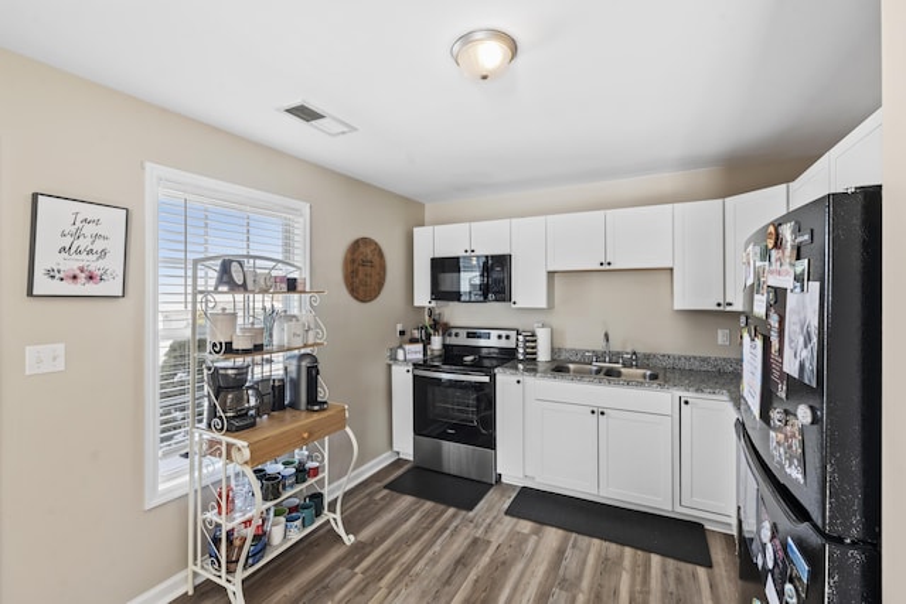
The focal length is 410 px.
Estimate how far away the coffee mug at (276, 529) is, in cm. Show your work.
Edge pixels: (277, 516), (276, 546)
Physical size ≈ 16.2 cm
Apparent size = sqrt((277 - 276)^2 + (546 - 516)^2) = 30 px
Depth = focal length * physical size / apparent size = 410 * 16.2 / 30 = 221.4 cm
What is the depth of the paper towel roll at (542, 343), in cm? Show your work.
Edge pixels: (543, 325), (545, 362)
Physical size ≈ 31.1 cm
Apparent size = sqrt((545 - 543)^2 + (362 - 325)^2) = 37 px
Depth = focal length * physical size / apparent size = 410 * 31.1 / 37 = 344.6 cm
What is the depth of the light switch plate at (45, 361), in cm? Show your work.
Edge pixels: (24, 359), (65, 359)
Physical size ≈ 16.4 cm
Apparent size = 65 - 24 = 41 px
Depth = focal length * physical size / apparent size = 410 * 16.4 / 41 = 164.0 cm
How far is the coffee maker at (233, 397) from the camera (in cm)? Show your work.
Edge pixels: (234, 361), (234, 431)
Physical size ≈ 33.9 cm
Apparent size = 431 - 361 = 70 px
Depth = focal length * physical size / apparent size = 410 * 33.9 / 70 = 198.6 cm
